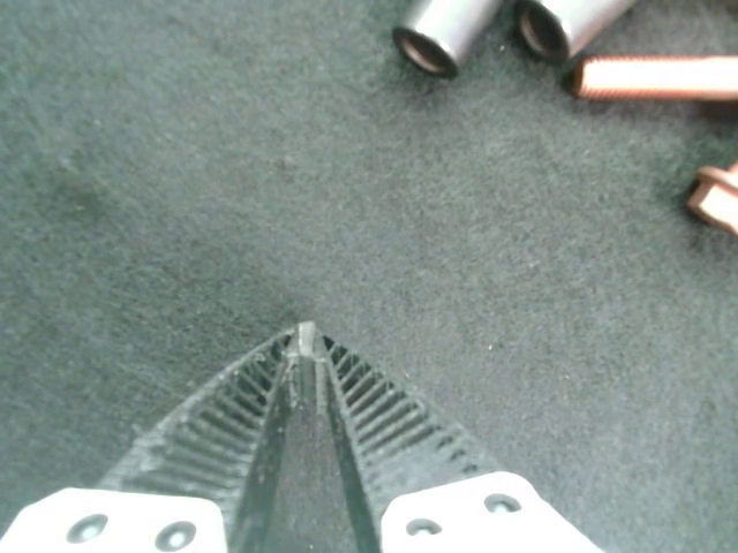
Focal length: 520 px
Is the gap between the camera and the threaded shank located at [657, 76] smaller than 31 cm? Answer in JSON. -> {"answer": true}
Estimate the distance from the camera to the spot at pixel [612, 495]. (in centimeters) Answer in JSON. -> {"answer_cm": 15.6}
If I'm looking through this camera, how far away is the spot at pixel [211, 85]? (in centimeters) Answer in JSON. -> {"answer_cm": 14.9}
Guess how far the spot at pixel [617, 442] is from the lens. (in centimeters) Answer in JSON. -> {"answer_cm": 15.6}
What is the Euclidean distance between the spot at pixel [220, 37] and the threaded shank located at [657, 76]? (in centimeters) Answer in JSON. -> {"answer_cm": 12.2}
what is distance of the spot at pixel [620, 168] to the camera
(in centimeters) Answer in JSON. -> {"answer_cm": 15.4}
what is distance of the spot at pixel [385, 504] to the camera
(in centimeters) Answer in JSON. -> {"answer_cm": 8.1}
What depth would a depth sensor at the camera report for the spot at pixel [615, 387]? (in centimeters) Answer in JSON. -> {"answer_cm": 15.5}
